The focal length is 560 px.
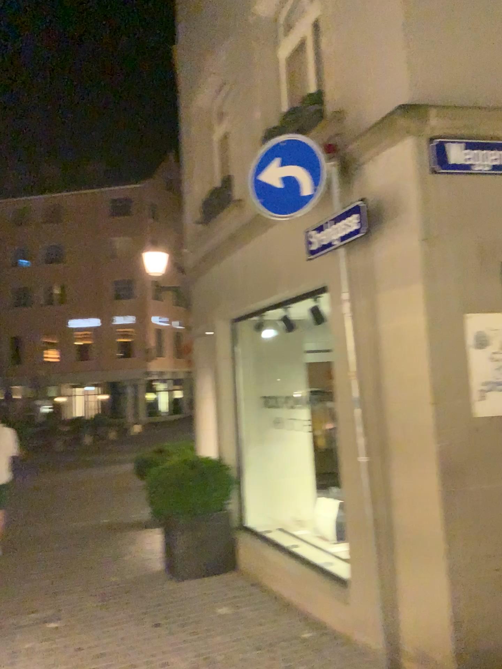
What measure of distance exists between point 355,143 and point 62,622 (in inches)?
164

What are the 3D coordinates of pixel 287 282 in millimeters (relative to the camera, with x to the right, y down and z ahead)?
(320, -382, 4738)

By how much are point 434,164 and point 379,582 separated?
2.51m

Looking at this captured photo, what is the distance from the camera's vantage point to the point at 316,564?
4.45 m

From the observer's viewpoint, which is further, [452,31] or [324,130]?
[324,130]

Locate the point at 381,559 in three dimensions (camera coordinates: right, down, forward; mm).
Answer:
(800, 1408, 3391)

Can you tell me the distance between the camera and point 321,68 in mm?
4383

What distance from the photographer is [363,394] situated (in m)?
3.35

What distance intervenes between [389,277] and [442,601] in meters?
1.82

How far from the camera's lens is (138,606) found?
4.61m

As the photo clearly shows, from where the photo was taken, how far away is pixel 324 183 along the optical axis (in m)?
4.07

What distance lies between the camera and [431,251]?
3.12 meters

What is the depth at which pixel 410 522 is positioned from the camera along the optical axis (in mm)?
3250

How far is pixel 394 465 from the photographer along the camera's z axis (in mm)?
3361

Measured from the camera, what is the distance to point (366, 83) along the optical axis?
12.2 ft

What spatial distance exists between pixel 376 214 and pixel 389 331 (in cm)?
71

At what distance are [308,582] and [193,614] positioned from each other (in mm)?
932

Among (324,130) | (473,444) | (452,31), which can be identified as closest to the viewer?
(473,444)

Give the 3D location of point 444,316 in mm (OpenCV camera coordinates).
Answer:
(1065, -60, 3059)

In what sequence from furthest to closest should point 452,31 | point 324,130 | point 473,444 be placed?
point 324,130 → point 452,31 → point 473,444

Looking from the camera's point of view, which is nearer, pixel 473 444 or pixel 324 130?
pixel 473 444

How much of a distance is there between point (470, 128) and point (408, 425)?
173 cm
